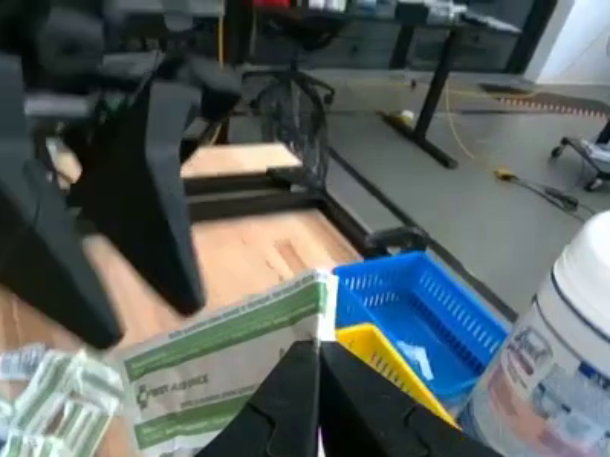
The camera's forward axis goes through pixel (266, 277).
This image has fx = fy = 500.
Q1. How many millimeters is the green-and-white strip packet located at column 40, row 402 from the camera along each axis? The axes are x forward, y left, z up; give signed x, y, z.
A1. (351, 168, -92)

